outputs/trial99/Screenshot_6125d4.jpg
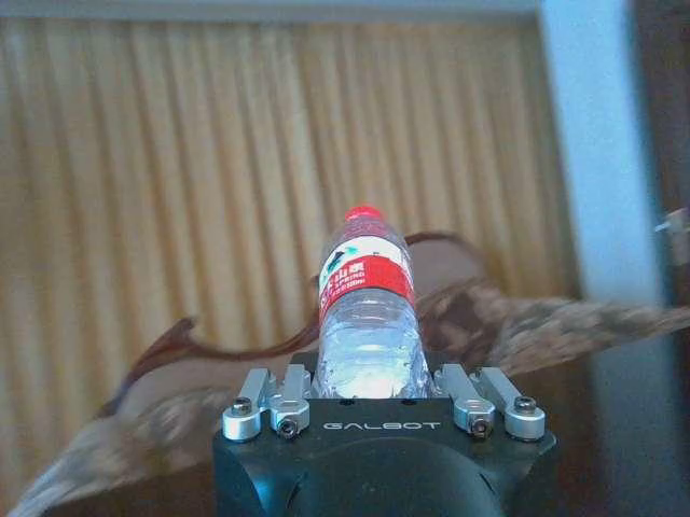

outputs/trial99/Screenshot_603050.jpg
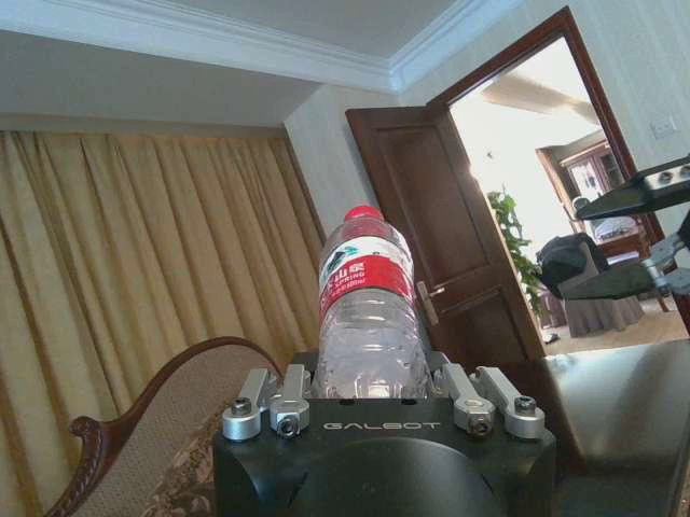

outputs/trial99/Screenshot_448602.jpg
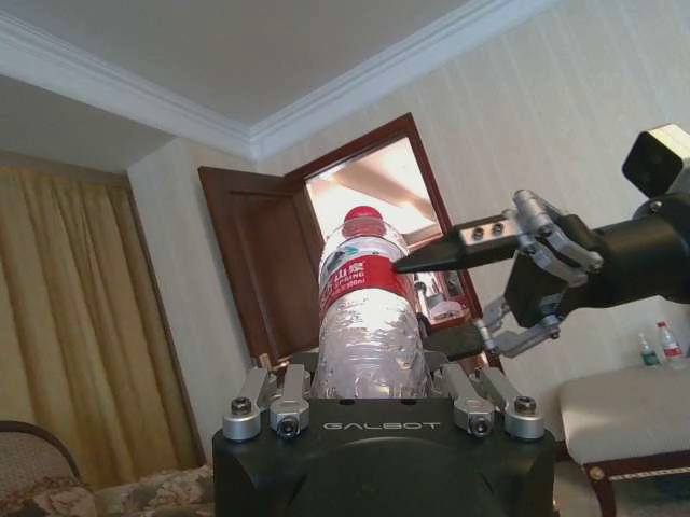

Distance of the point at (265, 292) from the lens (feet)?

7.2 ft

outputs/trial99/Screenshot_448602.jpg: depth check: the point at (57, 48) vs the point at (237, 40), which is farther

the point at (237, 40)

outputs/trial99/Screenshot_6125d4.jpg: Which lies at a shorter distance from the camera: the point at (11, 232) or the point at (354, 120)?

the point at (11, 232)

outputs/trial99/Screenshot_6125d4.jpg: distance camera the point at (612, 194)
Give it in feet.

6.8 ft

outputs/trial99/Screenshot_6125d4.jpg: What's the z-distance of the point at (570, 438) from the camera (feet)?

1.5 ft

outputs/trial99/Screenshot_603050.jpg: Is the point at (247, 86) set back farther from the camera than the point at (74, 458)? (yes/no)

yes

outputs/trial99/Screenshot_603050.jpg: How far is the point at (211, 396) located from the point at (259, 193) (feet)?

5.2 ft

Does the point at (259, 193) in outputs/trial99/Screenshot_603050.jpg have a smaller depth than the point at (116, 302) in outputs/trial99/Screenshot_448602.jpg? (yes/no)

no

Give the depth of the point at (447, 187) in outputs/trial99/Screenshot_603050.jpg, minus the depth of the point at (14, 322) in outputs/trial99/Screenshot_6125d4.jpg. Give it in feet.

2.2 ft

